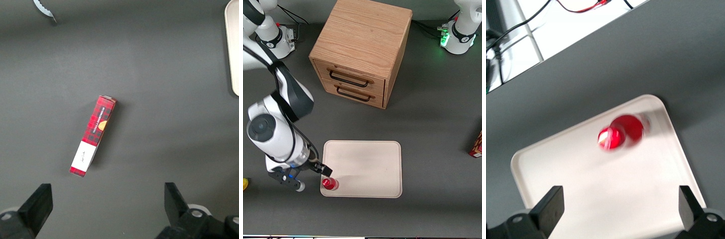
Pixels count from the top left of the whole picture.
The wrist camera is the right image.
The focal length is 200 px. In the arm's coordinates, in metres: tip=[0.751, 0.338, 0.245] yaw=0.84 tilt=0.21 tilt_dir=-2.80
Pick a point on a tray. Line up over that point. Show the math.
Tray: at (588, 188)
Going straight down, the gripper lands at: (650, 144)
Offset right in the picture ≈ -0.138 m
Offset up in the picture ≈ -0.099 m
Picture right, in the arm's axes = (cos(yaw), sin(yaw)) = (cos(0.84), sin(0.84)) = (0.667, 0.745)
Picture up, in the arm's axes = (-sin(yaw), cos(yaw)) = (-0.745, 0.667)
Move = offset right × picture right + offset up × picture up = -0.138 × (0.667, 0.745) + (-0.099) × (-0.745, 0.667) = (-0.018, -0.169) m
New position = tip + move = (0.751, 0.338) + (-0.018, -0.169) = (0.733, 0.169) m
Distance to move = √((-0.018)² + (-0.169)²) = 0.170 m
Lined up to begin with (within 0.02 m)? 0.170 ≥ 0.02, so no
